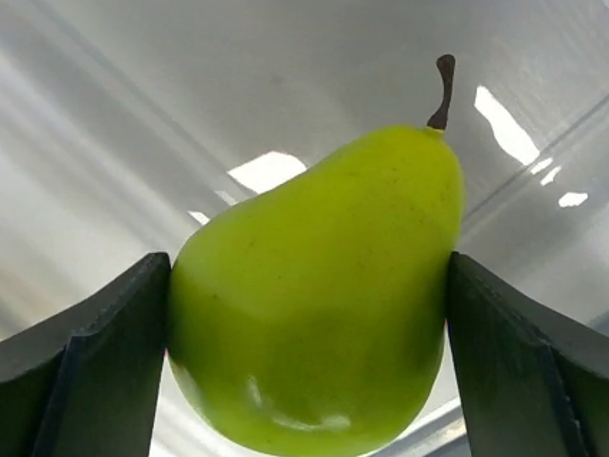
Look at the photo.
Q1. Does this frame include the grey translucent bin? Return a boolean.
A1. true

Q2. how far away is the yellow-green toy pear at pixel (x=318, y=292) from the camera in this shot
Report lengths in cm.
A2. I'd estimate 12.3 centimetres.

